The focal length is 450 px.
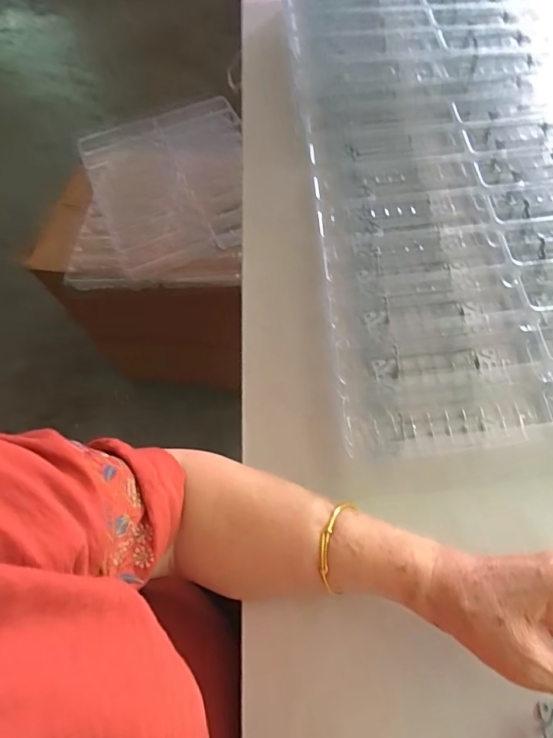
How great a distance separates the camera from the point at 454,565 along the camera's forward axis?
0.261 m

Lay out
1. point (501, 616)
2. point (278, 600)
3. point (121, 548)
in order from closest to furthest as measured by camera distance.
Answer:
point (501, 616) < point (121, 548) < point (278, 600)

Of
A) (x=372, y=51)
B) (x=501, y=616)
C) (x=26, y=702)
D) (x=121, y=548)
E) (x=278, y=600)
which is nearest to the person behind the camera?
(x=26, y=702)

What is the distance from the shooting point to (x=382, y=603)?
0.321 meters

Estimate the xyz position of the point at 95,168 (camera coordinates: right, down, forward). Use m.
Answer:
(-0.357, -0.413, 1.063)

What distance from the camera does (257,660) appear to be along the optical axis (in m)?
0.338

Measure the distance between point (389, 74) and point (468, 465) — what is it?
0.449m

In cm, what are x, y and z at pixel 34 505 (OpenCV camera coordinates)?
(-11.6, 7.1, 24.5)

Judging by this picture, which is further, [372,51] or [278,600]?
[372,51]

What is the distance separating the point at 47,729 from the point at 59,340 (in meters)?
1.669

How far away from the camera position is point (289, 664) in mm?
331

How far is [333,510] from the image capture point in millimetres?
319

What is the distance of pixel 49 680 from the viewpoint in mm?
199

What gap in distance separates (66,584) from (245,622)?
173mm

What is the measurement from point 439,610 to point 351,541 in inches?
2.83

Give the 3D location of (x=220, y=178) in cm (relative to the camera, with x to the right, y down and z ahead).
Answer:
(-9.4, -37.4, 96.4)

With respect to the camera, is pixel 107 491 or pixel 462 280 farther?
pixel 462 280

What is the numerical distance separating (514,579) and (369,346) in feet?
0.709

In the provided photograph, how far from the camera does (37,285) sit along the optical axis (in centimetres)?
170.7

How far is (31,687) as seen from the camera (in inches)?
7.64

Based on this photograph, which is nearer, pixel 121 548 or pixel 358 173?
pixel 121 548

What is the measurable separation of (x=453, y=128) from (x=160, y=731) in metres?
0.559

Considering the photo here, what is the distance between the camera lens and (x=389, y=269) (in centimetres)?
42.8
